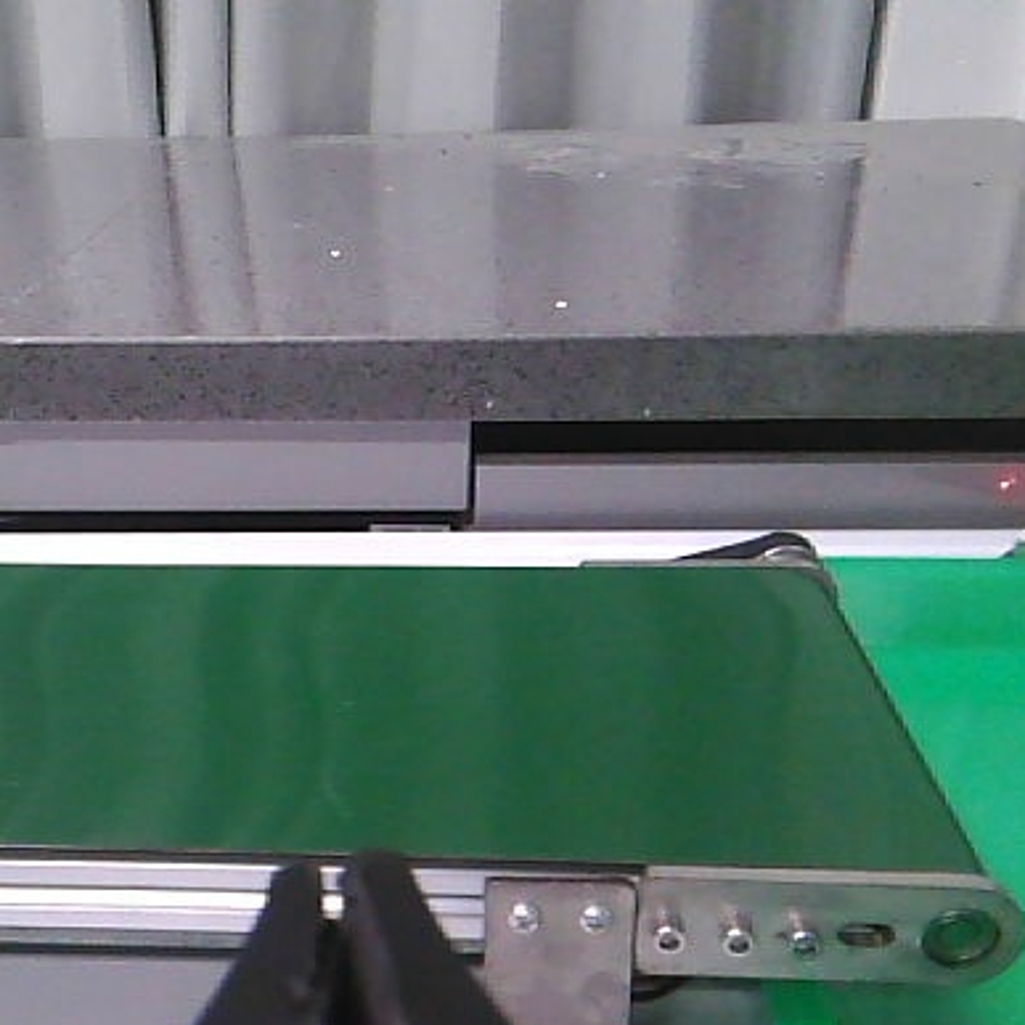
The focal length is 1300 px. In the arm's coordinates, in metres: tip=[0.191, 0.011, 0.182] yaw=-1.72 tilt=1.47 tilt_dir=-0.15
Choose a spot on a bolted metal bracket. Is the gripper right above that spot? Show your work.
Bolted metal bracket: pixel (557, 933)
Where the gripper would land: below the image
Gap right in the image ≈ 0.045 m
Gap up in the image ≈ 0.140 m
Image right, in the arm's axes = (cos(yaw), sin(yaw)) = (cos(-1.72), sin(-1.72)) = (-0.149, -0.989)
Image up, in the arm's axes = (-sin(yaw), cos(yaw)) = (0.989, -0.149)
Move = gap right × image right + gap up × image up = 0.045 × (-0.149, -0.989) + 0.140 × (0.989, -0.149) = (0.132, -0.065) m
New position = tip + move = (0.191, 0.011) + (0.132, -0.065) = (0.323, -0.054) m
Length of the move = √(0.132² + (-0.065)²) = 0.147 m
Lined up (within 0.02 m)? 0.147 ≥ 0.02, so no
